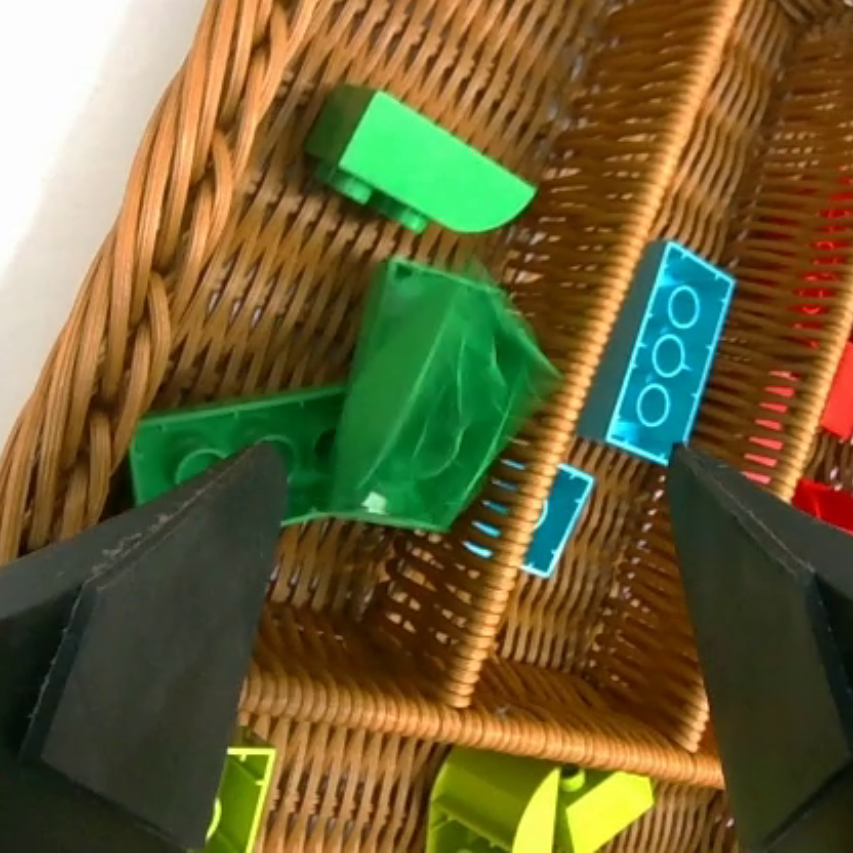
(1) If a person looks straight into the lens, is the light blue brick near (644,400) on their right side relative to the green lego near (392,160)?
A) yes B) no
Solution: B)
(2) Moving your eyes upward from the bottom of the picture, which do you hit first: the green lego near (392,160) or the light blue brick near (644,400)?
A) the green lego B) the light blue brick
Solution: B)
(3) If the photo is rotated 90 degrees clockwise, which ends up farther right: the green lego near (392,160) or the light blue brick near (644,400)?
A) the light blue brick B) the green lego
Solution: B)
